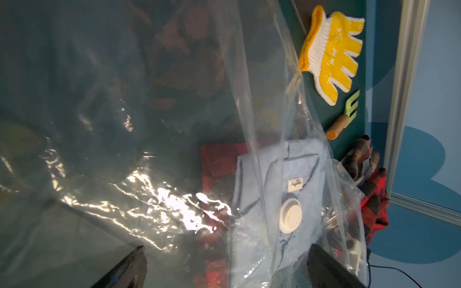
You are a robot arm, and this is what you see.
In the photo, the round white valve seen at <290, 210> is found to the right of the gripper.
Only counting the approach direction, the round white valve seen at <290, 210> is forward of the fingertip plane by 10.5 centimeters.
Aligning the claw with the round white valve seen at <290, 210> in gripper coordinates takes 8.8 centimeters to the right and 8.8 centimeters down.
